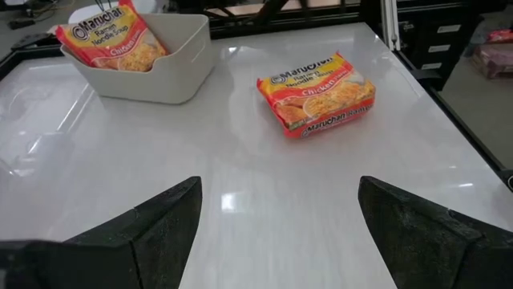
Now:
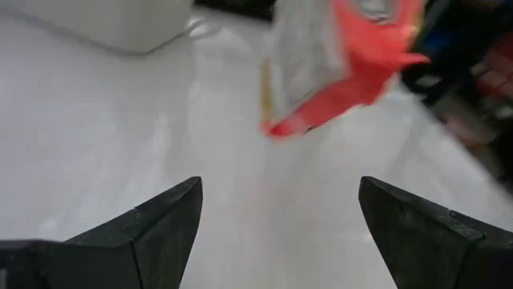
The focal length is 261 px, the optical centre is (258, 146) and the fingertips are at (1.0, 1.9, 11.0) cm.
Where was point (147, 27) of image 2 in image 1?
[184, 83]
